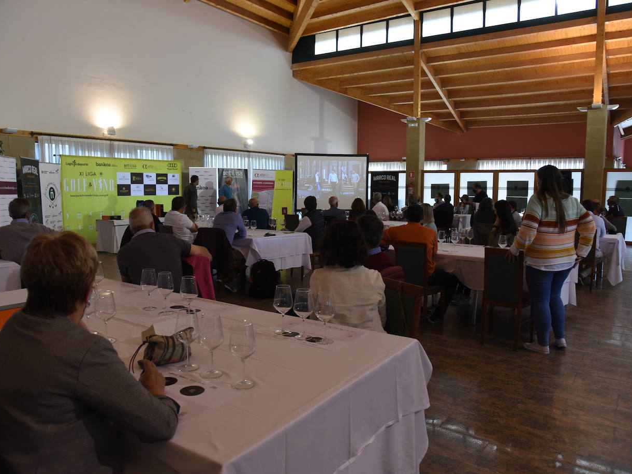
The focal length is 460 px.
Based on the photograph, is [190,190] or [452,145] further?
[452,145]

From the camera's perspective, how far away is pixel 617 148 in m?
16.0

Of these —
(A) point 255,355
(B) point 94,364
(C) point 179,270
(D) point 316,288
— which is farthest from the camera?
(C) point 179,270

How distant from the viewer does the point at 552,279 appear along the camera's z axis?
391cm

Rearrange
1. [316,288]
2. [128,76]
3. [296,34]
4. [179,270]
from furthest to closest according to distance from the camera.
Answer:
1. [296,34]
2. [128,76]
3. [179,270]
4. [316,288]

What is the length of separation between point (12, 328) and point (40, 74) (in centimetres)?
964

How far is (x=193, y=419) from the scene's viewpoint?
4.25 ft

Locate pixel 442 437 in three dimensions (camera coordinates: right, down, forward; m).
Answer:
(0.73, 1.15, 2.67)

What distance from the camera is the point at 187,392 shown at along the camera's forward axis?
1461mm

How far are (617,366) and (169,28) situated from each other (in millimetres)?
11410

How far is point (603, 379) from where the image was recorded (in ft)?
11.5

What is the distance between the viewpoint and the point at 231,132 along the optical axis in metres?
13.0

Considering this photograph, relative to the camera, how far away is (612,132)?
49.9 ft

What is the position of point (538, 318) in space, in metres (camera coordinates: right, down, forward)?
(1.90, 0.70, 3.98)

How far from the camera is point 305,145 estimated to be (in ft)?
51.1

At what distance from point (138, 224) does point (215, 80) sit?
10000 mm

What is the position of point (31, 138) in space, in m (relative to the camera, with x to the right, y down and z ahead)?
(-5.56, -1.93, 8.88)

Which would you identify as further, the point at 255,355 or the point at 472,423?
the point at 472,423

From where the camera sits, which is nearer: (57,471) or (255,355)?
(57,471)

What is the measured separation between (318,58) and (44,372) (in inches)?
562

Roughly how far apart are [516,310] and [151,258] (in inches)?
122

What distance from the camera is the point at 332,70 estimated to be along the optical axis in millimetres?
14396

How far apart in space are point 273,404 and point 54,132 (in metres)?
9.75
